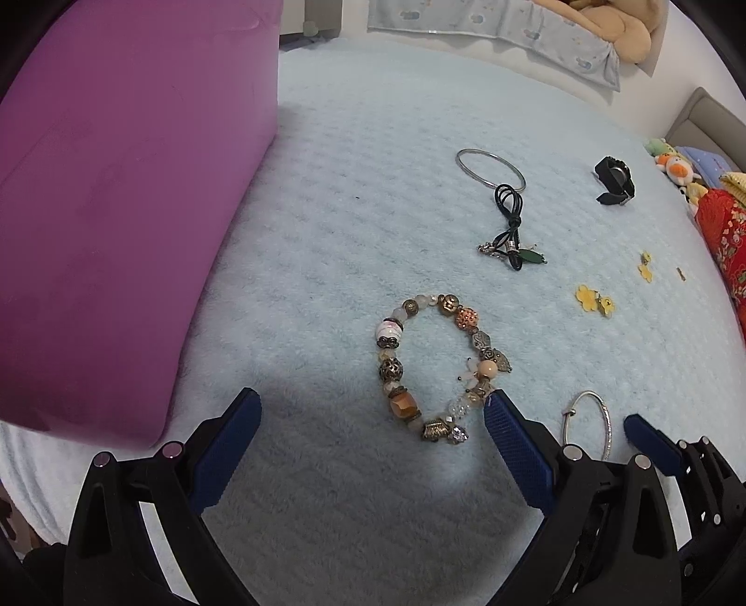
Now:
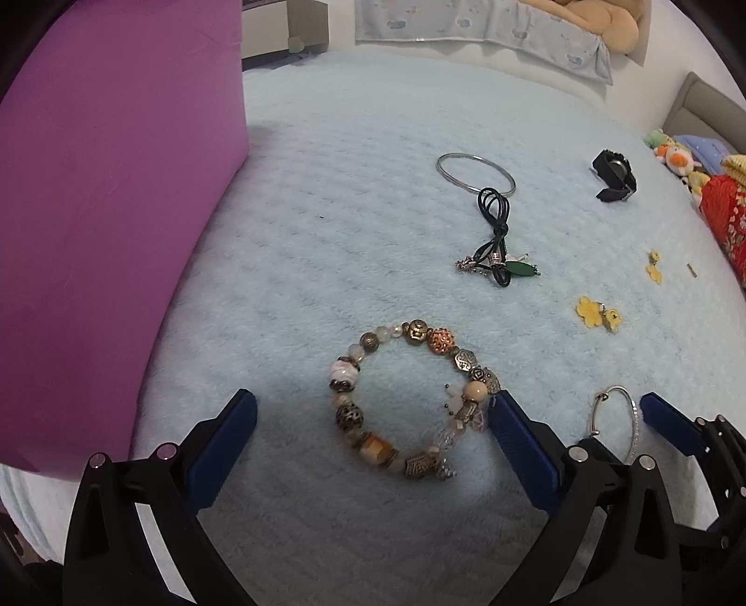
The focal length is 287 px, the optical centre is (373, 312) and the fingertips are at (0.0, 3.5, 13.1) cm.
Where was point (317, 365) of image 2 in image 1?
[363, 325]
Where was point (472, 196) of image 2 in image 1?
[488, 189]
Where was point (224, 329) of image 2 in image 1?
[273, 292]
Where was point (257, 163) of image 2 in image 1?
[285, 143]
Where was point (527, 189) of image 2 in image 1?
[534, 187]
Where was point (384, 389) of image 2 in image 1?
[422, 348]
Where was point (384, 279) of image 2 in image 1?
[417, 256]
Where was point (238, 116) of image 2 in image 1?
[270, 96]
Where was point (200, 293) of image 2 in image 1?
[243, 259]
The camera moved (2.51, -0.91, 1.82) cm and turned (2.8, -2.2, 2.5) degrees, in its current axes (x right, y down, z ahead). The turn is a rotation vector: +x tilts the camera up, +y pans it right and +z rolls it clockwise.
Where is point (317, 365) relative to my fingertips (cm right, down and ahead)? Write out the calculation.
Same point in image 1: (363, 325)
Lens distortion: small
Corrected for the turn = (363, 325) rotated by (-2.8, 2.2, -2.5) degrees = (375, 339)
Parallax in x = 375 - 317 = 58 px
Pixels from centre = 375 - 373 = 2 px
Depth = (focal length * move right - pixels from centre * move ahead) / parallax = (287 * 2.51 - 2 * 1.82) / 58 = (720.37 - 3.64) / 58 = 716.73 / 58 = 12.4 cm
Right of the camera = (x - centre x) * depth / focal length = (317 - 373) * 12.4 / 287 = -2.4 cm
Down from the camera = (y - centre y) * depth / focal length = (365 - 312) * 12.4 / 287 = 2.3 cm
Offset = (right, down, depth) - fingertips = (-2.4, 2.3, 12.4) - (0.0, 3.5, 13.1) = (-2.4, -1.2, -0.7) cm
Is that point where the fingertips would close? maybe
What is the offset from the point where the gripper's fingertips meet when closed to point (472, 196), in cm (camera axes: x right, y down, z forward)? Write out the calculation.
Same point in image 1: (488, 189)
Lens distortion: too large to triangulate
Depth ≈ 19.3 cm
Right of the camera ≈ 7.4 cm
Down from the camera ≈ -8.7 cm
Offset = (right, down, depth) - fingertips = (7.4, -8.7, 19.3) - (0.0, 3.5, 13.1) = (7.4, -12.2, 6.2) cm
Is that point where the fingertips would close? no
